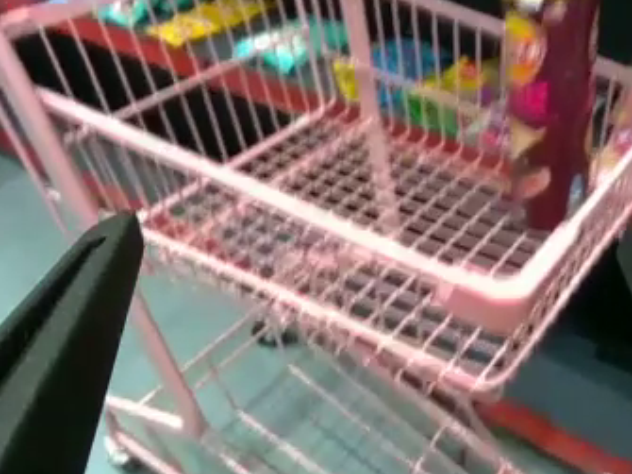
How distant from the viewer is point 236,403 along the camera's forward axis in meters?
1.064

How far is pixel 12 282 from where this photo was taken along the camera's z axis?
4.478 ft

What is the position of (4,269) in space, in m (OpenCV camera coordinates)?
(-0.695, 0.072, 1.395)

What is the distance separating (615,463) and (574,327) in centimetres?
24.0

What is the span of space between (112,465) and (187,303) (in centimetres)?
36.8

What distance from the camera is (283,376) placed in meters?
1.092

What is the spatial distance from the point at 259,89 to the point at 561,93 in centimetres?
60.1

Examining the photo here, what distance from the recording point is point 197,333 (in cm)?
120.5

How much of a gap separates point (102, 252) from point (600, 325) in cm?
105.0

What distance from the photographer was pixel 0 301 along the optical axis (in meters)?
1.329

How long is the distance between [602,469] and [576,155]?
60.5 centimetres

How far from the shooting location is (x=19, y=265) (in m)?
1.401

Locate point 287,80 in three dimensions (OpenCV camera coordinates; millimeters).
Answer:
(-41, -235, 933)

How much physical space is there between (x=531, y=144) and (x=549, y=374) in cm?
61.6

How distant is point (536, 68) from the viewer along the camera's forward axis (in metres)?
0.434

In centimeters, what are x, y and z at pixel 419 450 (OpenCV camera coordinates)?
(16.7, 34.0, 96.0)

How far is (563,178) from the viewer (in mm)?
475

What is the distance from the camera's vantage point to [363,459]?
96.4 cm
